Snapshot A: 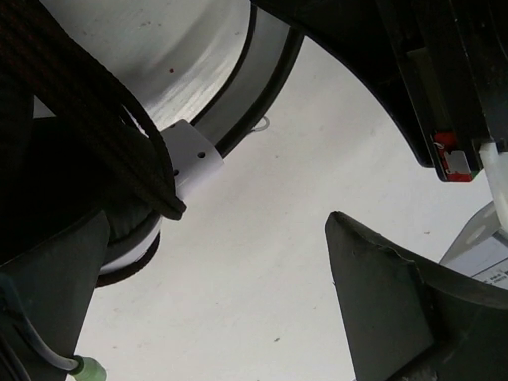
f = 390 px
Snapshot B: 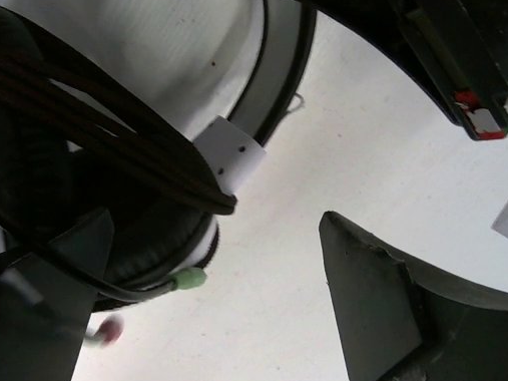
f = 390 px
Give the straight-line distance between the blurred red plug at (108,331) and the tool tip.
239 millimeters
